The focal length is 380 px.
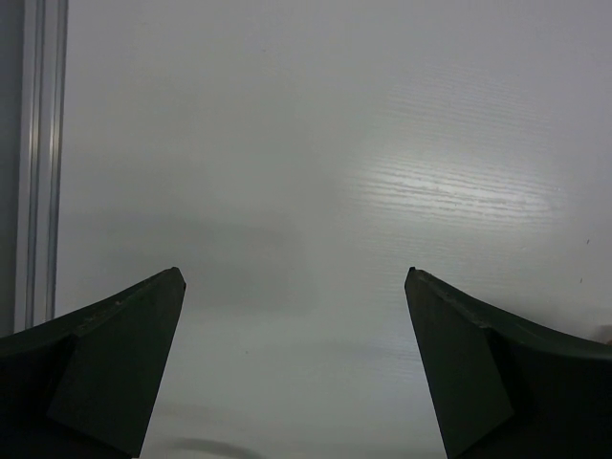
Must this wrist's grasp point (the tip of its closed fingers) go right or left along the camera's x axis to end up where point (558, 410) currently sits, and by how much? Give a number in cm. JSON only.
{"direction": "right", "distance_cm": 4.7}

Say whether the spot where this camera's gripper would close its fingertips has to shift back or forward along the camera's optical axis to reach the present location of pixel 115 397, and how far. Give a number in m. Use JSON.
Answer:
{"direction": "back", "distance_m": 0.052}

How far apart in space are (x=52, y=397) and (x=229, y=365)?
0.888 ft

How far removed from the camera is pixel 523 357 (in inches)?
2.65

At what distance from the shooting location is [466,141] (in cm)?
31.3

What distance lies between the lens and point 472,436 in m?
0.089

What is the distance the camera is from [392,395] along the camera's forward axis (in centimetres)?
33.6

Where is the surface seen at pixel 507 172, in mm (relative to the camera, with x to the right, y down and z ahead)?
(168, -49, 316)

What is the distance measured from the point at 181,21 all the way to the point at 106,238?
18.9cm

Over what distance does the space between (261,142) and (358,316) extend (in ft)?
0.558

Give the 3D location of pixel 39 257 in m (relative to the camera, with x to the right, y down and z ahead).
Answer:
(-0.233, 0.024, 0.320)

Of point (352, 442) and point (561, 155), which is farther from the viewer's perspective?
point (352, 442)

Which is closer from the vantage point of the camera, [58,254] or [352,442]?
[58,254]

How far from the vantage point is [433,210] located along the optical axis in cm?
31.9

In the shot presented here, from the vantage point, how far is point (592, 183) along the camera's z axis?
1.046ft

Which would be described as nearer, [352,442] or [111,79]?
[111,79]

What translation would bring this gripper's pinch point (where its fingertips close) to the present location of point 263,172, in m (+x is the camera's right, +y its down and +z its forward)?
(-0.032, -0.066, 0.163)

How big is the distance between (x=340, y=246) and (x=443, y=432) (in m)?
0.216

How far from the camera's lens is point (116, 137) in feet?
1.006

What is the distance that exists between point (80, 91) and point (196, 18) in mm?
111

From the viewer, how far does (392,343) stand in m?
0.331

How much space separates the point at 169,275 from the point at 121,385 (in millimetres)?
44

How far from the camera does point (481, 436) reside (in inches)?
3.33

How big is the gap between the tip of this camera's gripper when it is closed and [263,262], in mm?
174

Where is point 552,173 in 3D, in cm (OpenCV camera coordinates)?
(20.7, -4.8, 31.7)
